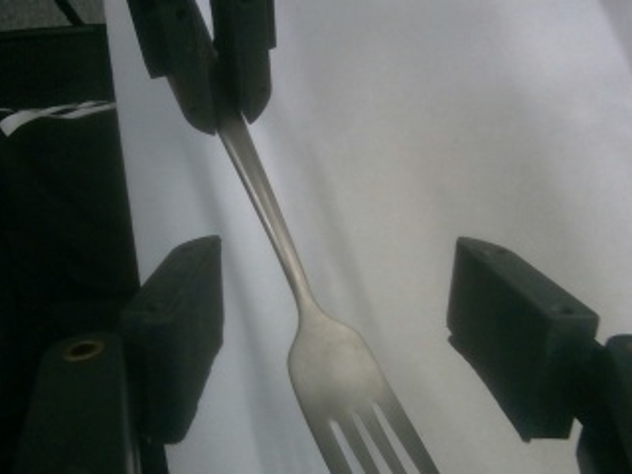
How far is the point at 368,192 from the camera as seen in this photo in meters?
0.183

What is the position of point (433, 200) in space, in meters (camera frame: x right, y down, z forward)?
(0.050, -0.015, 0.184)

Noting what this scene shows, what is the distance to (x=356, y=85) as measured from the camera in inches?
7.74

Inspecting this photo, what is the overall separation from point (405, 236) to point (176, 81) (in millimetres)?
107

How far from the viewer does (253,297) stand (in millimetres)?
166

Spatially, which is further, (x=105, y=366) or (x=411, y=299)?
(x=411, y=299)

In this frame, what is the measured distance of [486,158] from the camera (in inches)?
7.54

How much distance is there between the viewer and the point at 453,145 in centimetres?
19.2

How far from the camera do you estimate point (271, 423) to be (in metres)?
0.154

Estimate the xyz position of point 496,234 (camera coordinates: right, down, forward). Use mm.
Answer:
(75, -1, 182)

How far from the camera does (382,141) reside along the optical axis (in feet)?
0.623

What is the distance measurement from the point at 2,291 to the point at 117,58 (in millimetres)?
120

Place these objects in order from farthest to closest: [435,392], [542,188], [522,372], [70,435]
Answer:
[542,188] → [435,392] → [522,372] → [70,435]

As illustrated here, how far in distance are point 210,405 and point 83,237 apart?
117 mm

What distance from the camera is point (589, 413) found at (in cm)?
6.5

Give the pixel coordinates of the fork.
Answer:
[344, 376]

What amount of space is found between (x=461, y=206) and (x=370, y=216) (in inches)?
1.55

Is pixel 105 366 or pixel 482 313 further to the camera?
pixel 482 313
